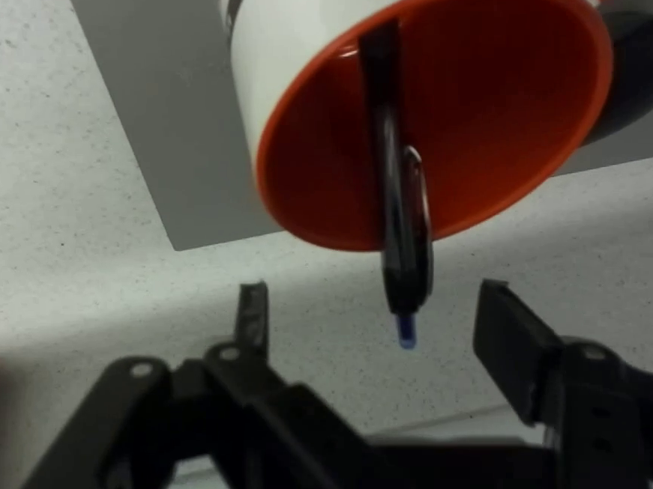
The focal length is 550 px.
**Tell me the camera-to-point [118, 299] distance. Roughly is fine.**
37 cm

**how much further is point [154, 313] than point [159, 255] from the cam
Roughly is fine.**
6 cm

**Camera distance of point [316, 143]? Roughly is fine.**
15 cm

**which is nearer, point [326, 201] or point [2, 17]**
Point [326, 201]

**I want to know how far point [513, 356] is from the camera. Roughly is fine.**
15 cm

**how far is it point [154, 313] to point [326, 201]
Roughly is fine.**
27 cm

